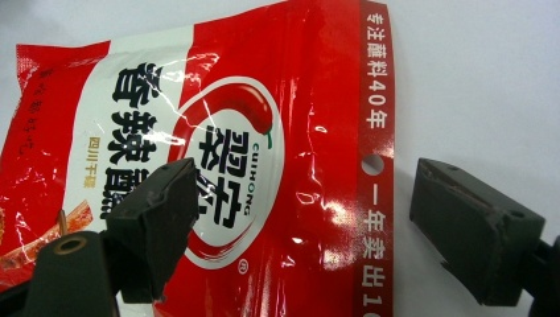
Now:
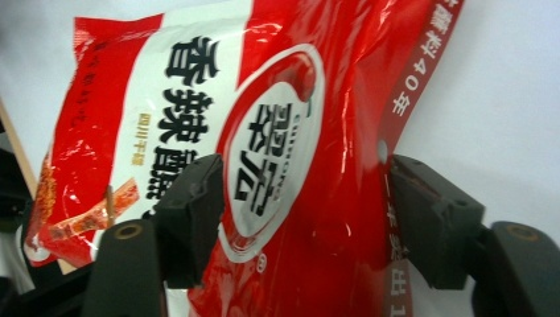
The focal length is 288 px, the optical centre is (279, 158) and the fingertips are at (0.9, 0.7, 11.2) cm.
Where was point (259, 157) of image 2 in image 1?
[213, 174]
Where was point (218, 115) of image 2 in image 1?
[164, 134]
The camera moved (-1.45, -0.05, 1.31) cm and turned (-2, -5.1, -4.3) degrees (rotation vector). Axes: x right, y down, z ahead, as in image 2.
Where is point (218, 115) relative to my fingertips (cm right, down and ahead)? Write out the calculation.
Same point in image 1: (164, 134)
Lens distortion: small
With the camera's turn undone = (164, 134) rotated by (2, 5.1, 4.3) degrees = (195, 117)
Parallax in x = 195 - 218 = -23 px
Pixels from centre = 195 - 279 = -84 px
Depth = (focal length × move right - pixels from centre × move ahead) / parallax = (288 × (-1.45) - (-84) × 1.31) / (-23) = (-417.6 - (-110.04)) / (-23) = -307.56 / (-23) = 13.4 cm
Right of the camera = (x - centre x) × depth / focal length = (218 - 279) × 13.4 / 288 = -2.8 cm
Down from the camera = (y - centre y) × depth / focal length = (115 - 158) × 13.4 / 288 = -2.0 cm
Offset = (right, down, depth) - fingertips = (-2.8, -2.0, 13.4) - (0.9, 0.7, 11.2) = (-3.7, -2.7, 2.2) cm
Is that point where the fingertips would close? no
